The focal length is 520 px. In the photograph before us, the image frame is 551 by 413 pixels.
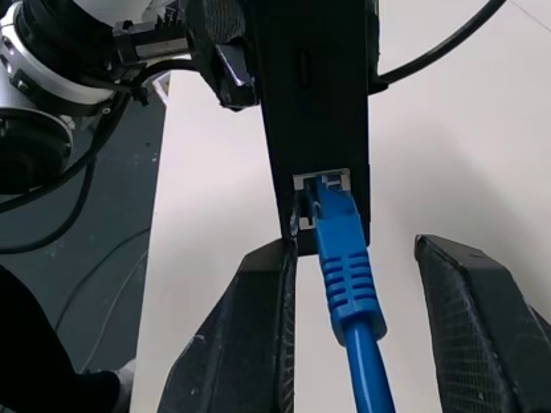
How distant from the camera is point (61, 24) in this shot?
0.24 metres

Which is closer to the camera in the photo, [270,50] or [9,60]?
[270,50]

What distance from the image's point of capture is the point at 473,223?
1.077 ft

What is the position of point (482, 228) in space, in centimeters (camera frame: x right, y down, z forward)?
(13.1, 1.4, 32.3)

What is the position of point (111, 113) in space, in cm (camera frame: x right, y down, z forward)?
(-8.8, -5.0, 28.3)

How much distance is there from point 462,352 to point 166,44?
0.16 meters

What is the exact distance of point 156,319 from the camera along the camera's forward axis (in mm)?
382

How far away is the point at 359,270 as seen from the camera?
9.5 centimetres

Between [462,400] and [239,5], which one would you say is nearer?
[462,400]

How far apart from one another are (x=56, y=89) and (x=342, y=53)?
196 mm

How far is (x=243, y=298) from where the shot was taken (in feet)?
0.24

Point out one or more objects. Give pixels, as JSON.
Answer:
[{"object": "cable", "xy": [359, 338]}]

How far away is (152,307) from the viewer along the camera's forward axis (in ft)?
1.29

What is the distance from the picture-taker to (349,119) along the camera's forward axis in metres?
0.11

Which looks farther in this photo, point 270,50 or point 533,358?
point 270,50

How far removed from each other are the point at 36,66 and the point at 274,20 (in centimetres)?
19.3

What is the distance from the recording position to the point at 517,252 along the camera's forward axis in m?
0.30
